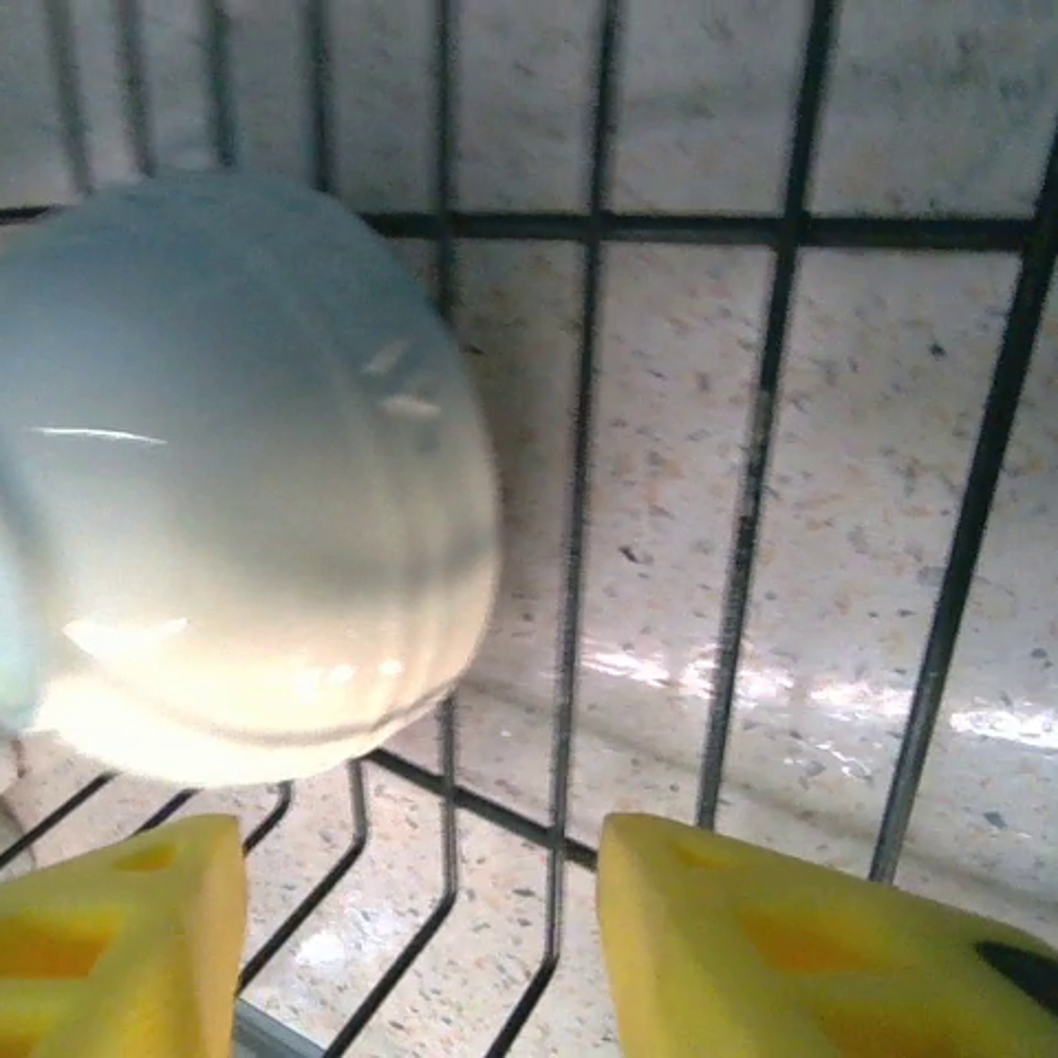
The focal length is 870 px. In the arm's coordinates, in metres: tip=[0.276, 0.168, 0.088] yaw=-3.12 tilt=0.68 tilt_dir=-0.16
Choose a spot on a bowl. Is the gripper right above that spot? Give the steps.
Bowl: pixel (197, 472)
Spot straight below the gripper: (704, 611)
Error right in the image ≈ -0.042 m
Error up in the image ≈ 0.035 m
Image right, in the arm's axes = (cos(yaw), sin(yaw)) = (cos(-3.12), sin(-3.12)) = (-1.000, -0.022)
Image up, in the arm's axes = (-sin(yaw), cos(yaw)) = (0.022, -1.000)
Move = error right × image right + error up × image up = -0.042 × (-1.000, -0.022) + 0.035 × (0.022, -1.000) = (0.043, -0.034) m
New position = tip + move = (0.276, 0.168) + (0.043, -0.034) = (0.319, 0.134) m
Length of the move = √(0.043² + (-0.034)²) = 0.055 m
Lined up (within 0.02 m)? 0.055 ≥ 0.02, so no
